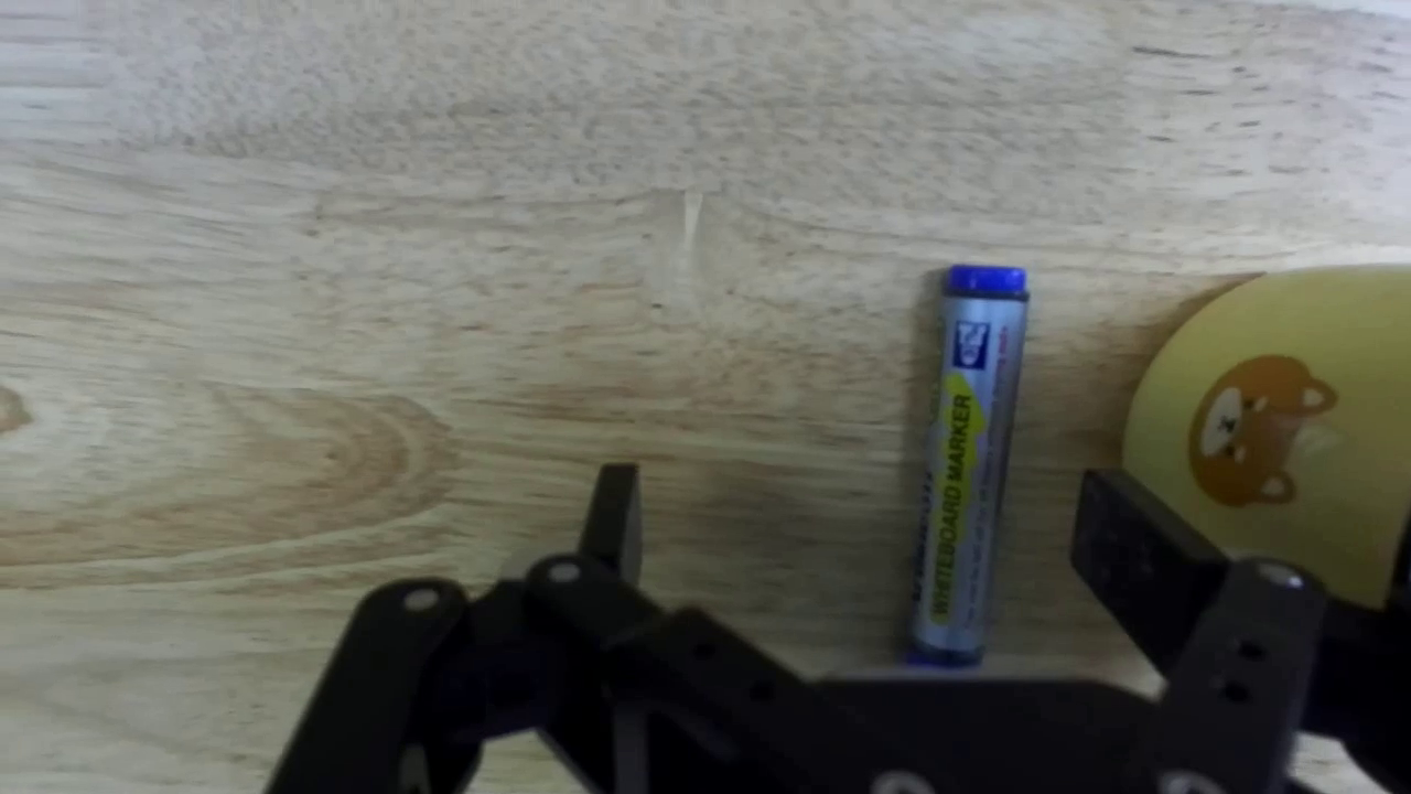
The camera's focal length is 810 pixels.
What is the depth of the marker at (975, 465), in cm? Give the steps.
Real span ≈ 1.7 cm
Edges: (927, 461), (1006, 469)
Span in the image = √((1006 - 927)² + (469 - 461)²) = 79 px
Distance from the camera = focal length × real span / span in the image = 810 × 1.7 / 79 = 17.4 cm
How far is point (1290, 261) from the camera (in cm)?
19.5
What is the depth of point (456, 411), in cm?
19.0
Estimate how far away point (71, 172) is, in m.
0.176
